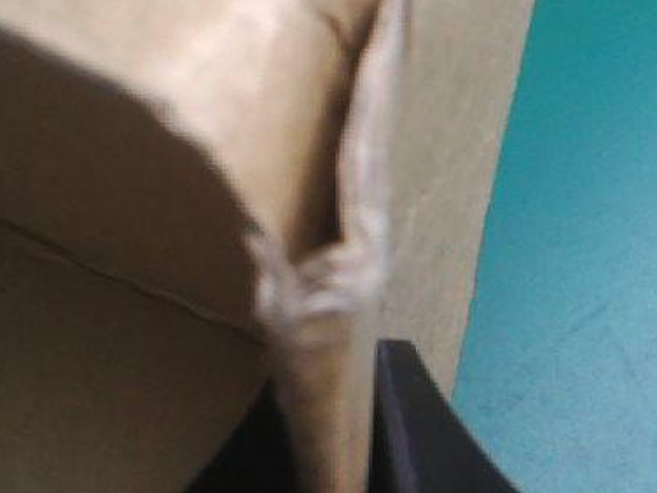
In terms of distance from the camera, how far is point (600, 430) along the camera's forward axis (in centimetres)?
25.4

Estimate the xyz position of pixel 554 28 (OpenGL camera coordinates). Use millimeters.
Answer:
(88, 85, -330)

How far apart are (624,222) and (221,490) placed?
23.2 centimetres

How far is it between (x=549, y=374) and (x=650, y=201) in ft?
0.240

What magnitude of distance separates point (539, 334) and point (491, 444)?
0.125 ft

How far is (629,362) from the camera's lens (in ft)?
0.865

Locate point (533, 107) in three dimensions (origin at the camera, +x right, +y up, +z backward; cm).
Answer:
(7.5, 5.1, -31.2)

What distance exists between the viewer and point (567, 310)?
0.896 ft

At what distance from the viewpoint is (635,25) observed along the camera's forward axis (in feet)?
1.079

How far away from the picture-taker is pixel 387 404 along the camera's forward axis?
100 mm

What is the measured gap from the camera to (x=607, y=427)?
10.02 inches

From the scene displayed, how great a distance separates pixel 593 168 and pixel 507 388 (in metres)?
0.087

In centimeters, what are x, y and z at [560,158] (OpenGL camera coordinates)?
(8.1, 3.1, -30.1)

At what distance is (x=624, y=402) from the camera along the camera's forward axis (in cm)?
25.8

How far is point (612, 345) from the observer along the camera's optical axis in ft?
0.875

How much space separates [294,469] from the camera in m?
0.087

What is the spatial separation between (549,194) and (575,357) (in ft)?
0.191
